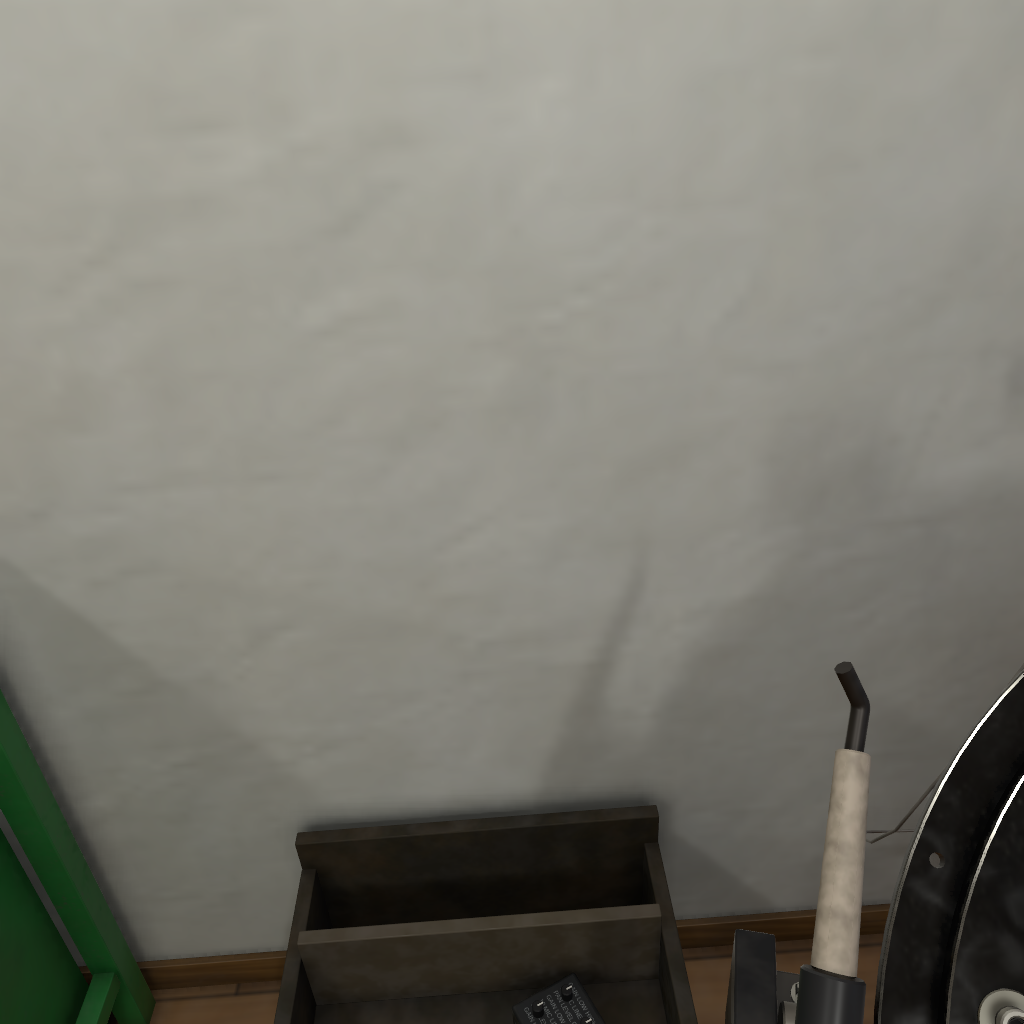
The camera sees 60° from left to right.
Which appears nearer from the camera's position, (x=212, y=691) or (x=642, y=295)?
(x=642, y=295)

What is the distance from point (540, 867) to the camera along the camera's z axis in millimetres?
1200

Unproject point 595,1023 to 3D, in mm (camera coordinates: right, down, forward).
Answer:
(99, 606, 1043)

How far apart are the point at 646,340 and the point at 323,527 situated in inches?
15.39

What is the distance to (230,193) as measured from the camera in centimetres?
76.3

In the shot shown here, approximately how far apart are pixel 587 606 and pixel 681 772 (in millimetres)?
315

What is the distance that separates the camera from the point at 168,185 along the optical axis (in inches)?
29.82

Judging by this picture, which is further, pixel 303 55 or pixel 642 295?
pixel 642 295

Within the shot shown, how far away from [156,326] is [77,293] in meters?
0.072

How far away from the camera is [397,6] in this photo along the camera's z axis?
0.695 metres

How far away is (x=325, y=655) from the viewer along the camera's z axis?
1.040 metres

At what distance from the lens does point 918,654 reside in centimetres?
107.9

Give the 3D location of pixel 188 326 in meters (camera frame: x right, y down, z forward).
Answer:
(-0.302, -0.173, 0.823)

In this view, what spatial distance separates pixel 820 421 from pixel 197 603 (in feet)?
2.311

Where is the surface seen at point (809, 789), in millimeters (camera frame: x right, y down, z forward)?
(405, 378, 1200)

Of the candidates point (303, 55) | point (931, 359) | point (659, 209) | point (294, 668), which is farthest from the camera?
point (294, 668)

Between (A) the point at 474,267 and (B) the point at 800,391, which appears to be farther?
(B) the point at 800,391

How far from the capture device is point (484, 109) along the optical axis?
29.00 inches

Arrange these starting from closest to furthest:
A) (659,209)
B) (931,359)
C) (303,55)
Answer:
(303,55), (659,209), (931,359)

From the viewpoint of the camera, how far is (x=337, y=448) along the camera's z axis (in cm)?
89.7

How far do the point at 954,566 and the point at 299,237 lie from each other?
2.606 ft

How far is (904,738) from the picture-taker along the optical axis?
1.156 m

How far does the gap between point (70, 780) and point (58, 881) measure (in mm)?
129
